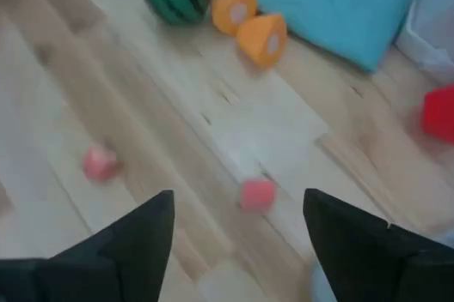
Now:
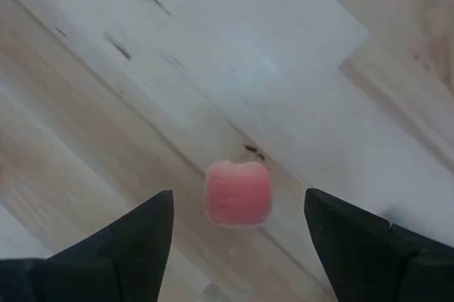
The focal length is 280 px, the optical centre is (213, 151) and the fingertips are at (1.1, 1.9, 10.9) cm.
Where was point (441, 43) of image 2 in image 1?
[364, 135]
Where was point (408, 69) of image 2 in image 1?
[349, 147]
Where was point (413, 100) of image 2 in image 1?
[351, 162]
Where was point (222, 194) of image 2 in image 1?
[247, 195]
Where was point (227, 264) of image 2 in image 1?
[245, 237]
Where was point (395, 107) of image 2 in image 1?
[342, 164]
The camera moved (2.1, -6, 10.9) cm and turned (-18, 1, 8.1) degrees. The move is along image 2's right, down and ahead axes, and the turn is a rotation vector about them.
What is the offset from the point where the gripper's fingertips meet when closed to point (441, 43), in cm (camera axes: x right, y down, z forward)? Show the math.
In image 1: (364, 135)
Lens distortion: small
Without the rotation = (364, 135) rotated by (18, -1, -8.1) degrees = (360, 20)
Shift in x = 360 - 441 = -81 px
Pixels from centre = 360 - 213 = 147 px
Depth = (focal length * move right - pixels from centre * move ahead) / shift = (280 * 2.1 - 147 * 10.9) / (-81) = (588 - 1602.3) / (-81) = -1014.3 / (-81) = 12.5 cm
Right of the camera: about 10.4 cm
Down from the camera: about -4.9 cm
Offset = (right, down, depth) - fingertips = (10.4, -4.9, 12.5) - (1.1, 1.9, 10.9) = (9.3, -6.8, 1.6) cm
Is that point where the fingertips would close? no
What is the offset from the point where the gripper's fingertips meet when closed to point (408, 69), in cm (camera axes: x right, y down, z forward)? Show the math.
In image 1: (349, 147)
Lens distortion: small
Without the rotation = (349, 147) rotated by (18, -1, -8.1) degrees = (343, 36)
Shift in x = 343 - 408 = -65 px
Pixels from centre = 343 - 213 = 130 px
Depth = (focal length * move right - pixels from centre * move ahead) / shift = (280 * 2.1 - 130 * 10.9) / (-65) = (588 - 1417) / (-65) = -829 / (-65) = 12.8 cm
Right of the camera: about 9.1 cm
Down from the camera: about -3.8 cm
Offset = (right, down, depth) - fingertips = (9.1, -3.8, 12.8) - (1.1, 1.9, 10.9) = (8.0, -5.7, 1.9) cm
Is that point where the fingertips would close? no
